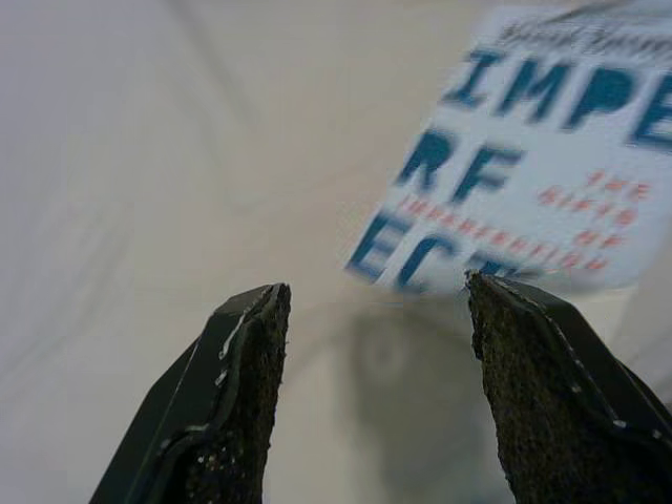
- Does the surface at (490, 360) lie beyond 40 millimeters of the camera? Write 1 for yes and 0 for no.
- 1
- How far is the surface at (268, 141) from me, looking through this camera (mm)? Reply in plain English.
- I'd say 311 millimeters.
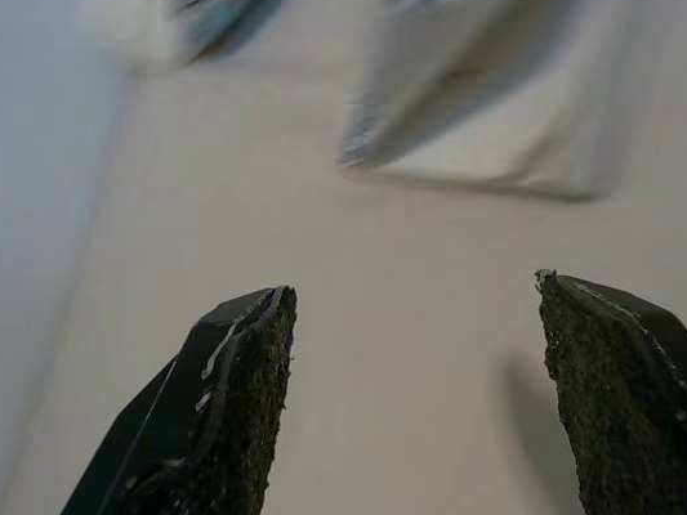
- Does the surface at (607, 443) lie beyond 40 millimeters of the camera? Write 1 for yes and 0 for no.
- 1
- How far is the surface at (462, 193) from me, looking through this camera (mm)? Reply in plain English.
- I'd say 215 millimeters.
